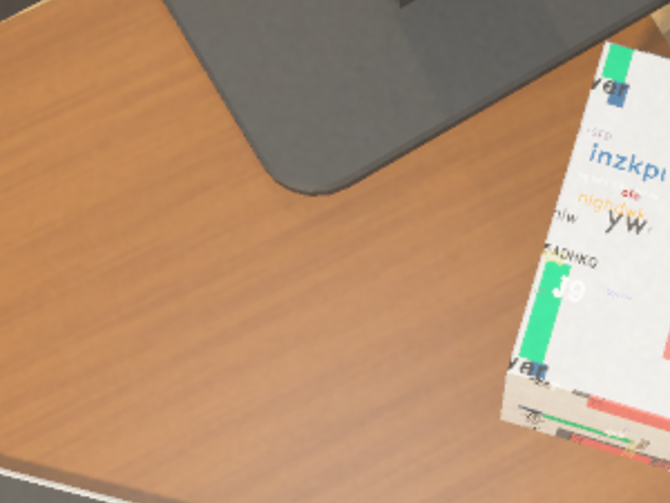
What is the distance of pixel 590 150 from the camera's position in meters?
0.457

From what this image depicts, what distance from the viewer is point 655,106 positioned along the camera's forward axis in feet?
1.506

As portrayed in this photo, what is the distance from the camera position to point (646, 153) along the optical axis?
45.5cm

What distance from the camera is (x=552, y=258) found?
44.8cm

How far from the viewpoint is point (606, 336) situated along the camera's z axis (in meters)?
0.439

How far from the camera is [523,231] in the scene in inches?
21.75

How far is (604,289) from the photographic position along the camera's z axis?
443mm

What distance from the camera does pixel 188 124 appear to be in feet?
1.897

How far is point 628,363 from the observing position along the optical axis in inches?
17.17
